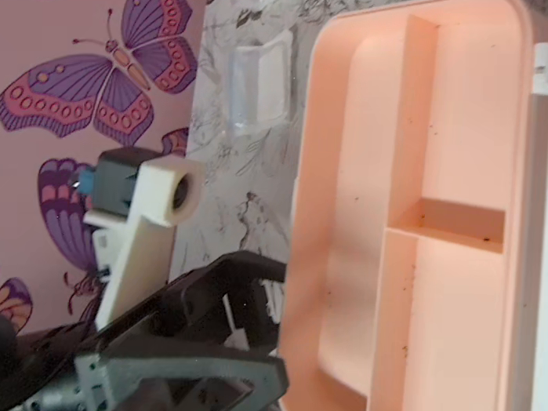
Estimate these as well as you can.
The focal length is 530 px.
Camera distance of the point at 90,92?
31.3 in.
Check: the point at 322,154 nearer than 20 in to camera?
Yes.
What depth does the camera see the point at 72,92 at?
31.0 in.
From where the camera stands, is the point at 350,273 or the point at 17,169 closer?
The point at 350,273.
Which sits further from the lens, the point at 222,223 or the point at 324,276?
The point at 222,223.
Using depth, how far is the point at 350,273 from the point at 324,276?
0.8 in.
